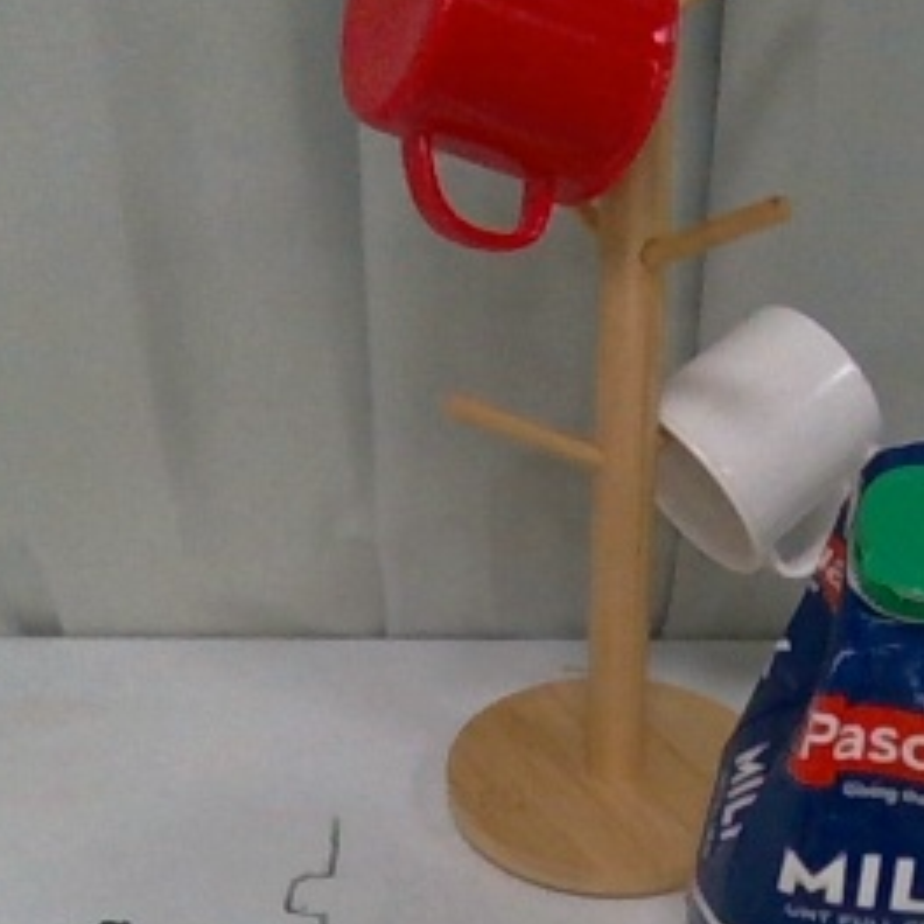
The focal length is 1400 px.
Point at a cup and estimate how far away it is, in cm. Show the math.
Position in the image: (509, 29)
Endpoints: (344, 22), (653, 123)
Apparent size = sqrt((653 - 344)^2 + (123 - 22)^2) = 325 px
Real size: about 8.7 cm
Depth = focal length * real size / apparent size = 1400 * 8.7 / 325 = 37.5 cm
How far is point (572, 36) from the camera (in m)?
0.354
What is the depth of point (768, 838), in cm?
30.0
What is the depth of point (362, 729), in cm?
56.8
